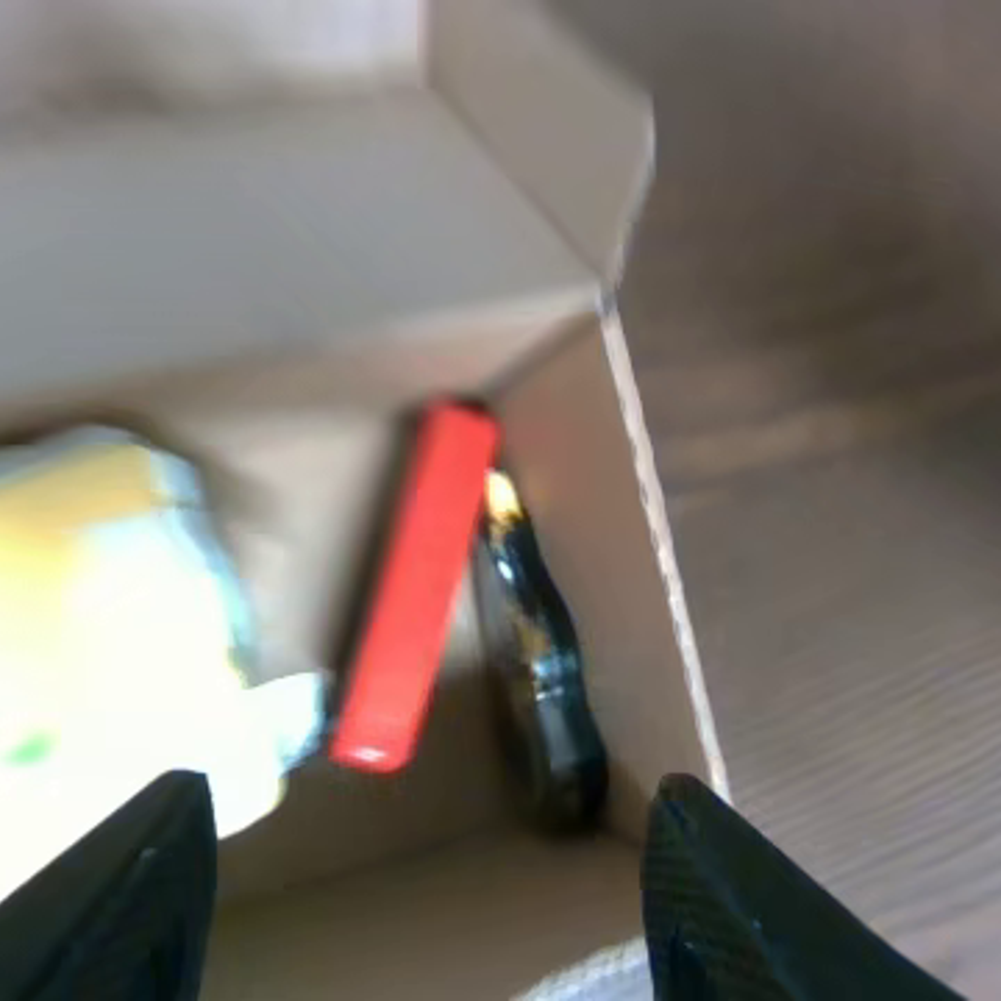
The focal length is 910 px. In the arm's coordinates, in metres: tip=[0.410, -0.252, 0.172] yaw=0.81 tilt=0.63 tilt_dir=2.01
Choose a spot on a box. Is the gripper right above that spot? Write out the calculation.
Box: pixel (223, 276)
Where the gripper would land: (301, 718)
Gap right in the image: about -0.019 m
Gap up in the image: about 0.094 m
Image right, in the arm's axes = (cos(yaw), sin(yaw)) = (cos(0.81), sin(0.81)) = (0.689, 0.724)
Image up, in the arm's axes = (-sin(yaw), cos(yaw)) = (-0.724, 0.689)
Move = gap right * image right + gap up * image up = -0.019 * (0.689, 0.724) + 0.094 * (-0.724, 0.689) = (-0.081, 0.051) m
Goal = tip + move = (0.410, -0.252) + (-0.081, 0.051) = (0.329, -0.201) m
Length of the move = sqrt((-0.081)^2 + 0.051^2) = 0.096 m
Lined up (within 0.02 m)? 0.096 >= 0.02, so no
